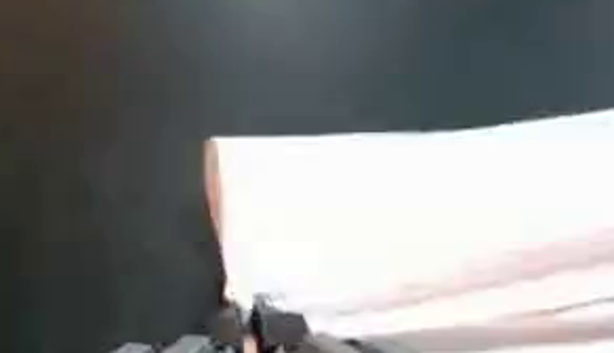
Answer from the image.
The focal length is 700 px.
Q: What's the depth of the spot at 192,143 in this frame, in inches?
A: 14.1 inches
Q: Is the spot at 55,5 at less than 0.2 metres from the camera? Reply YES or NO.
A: NO
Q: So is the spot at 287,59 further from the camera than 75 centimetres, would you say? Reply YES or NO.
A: NO
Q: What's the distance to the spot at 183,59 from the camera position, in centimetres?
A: 41.5 centimetres
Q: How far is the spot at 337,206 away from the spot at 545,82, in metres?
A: 0.179 metres
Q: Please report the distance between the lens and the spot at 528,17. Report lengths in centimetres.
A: 47.0 centimetres
